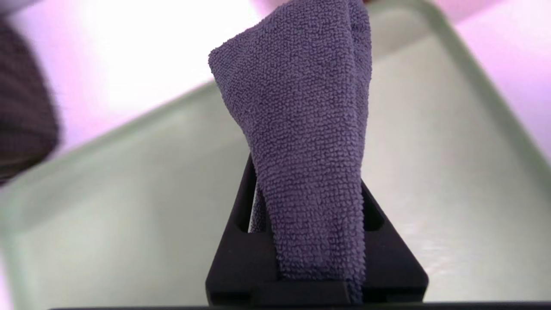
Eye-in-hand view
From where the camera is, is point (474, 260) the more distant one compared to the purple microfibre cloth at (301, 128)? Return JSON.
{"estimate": true}

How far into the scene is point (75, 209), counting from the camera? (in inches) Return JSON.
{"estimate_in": 9.0}

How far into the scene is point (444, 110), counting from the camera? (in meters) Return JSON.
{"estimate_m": 0.205}

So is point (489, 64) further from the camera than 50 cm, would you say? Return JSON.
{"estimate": false}

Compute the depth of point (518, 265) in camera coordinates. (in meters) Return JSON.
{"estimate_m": 0.180}

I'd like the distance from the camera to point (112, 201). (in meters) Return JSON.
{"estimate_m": 0.225}

